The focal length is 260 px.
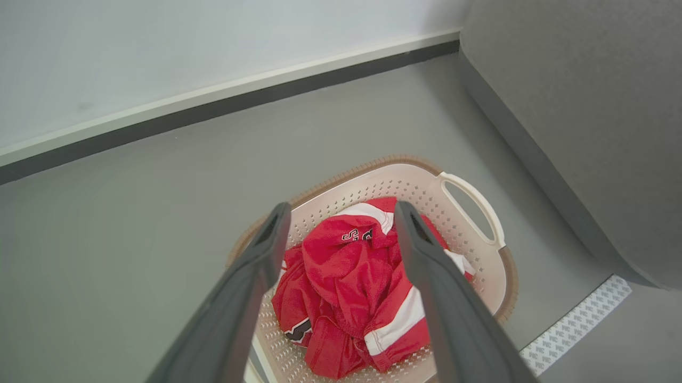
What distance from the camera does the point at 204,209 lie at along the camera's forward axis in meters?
0.442

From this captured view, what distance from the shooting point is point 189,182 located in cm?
45.8

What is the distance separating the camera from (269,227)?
0.101 m

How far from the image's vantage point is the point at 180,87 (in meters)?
0.439

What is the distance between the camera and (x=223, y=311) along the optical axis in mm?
67

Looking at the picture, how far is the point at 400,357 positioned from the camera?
306 millimetres

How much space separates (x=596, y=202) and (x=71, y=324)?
796 millimetres

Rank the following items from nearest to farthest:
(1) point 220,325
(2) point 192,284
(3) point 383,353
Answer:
(1) point 220,325 → (3) point 383,353 → (2) point 192,284

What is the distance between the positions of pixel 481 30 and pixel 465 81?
0.106 metres

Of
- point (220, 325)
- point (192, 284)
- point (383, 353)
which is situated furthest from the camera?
point (192, 284)

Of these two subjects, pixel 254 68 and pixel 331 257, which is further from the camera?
pixel 254 68

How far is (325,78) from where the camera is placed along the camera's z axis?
54.9 cm

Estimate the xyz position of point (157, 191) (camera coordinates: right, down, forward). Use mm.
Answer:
(-319, -21, 447)

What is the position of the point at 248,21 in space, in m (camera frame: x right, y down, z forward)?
(-0.144, -0.289, 0.399)

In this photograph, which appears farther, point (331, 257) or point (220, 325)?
point (331, 257)

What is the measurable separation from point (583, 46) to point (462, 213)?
0.278 meters

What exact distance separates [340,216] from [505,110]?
0.372 m

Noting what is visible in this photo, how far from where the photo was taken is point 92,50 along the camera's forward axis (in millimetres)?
339

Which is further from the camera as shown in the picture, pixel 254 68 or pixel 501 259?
pixel 254 68

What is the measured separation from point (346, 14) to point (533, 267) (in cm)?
56.0

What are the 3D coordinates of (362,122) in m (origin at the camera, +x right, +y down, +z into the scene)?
(0.046, -0.169, 0.542)

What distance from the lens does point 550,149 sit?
0.408m

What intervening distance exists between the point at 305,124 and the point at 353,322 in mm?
383
